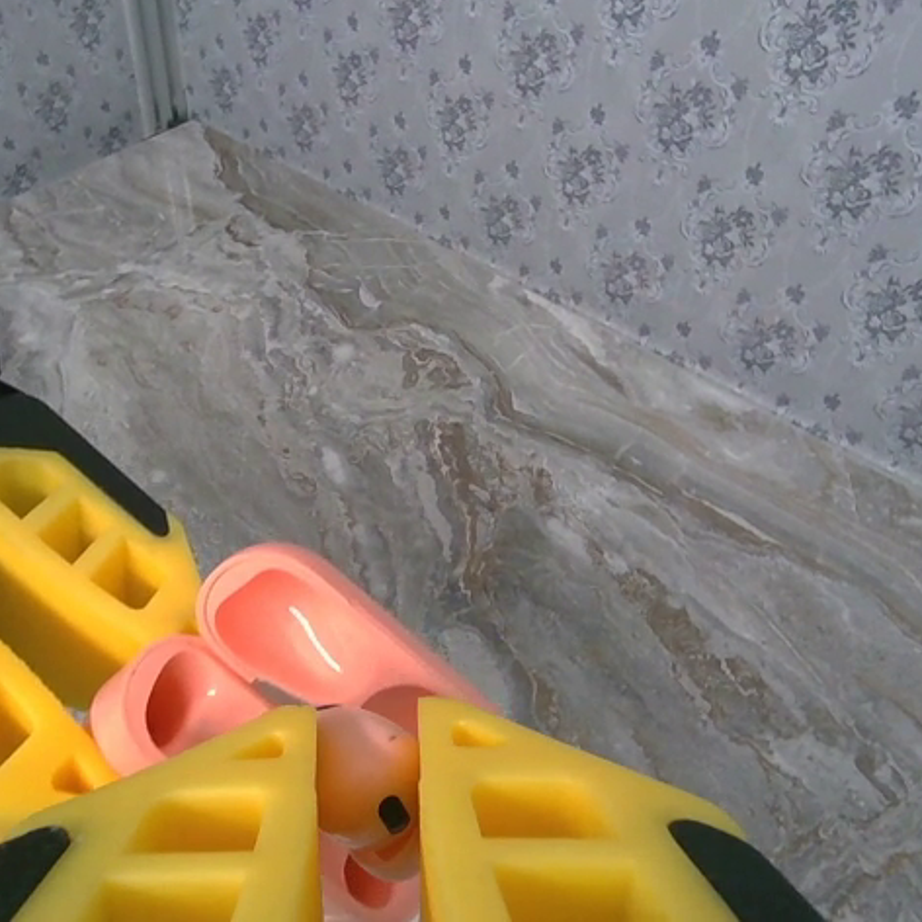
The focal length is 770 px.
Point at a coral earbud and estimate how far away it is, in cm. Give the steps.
Pixel: (366, 756)
Opposite edges: (368, 712), (368, 870)
Span in pixels = 870 - 712 = 158 px
True span ≈ 1.9 cm
Distance from the camera = focal length × true span / span in pixels = 770 × 1.9 / 158 = 9.3 cm
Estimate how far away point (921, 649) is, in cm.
43.3
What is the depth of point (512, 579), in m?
0.45
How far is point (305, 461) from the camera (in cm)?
50.6
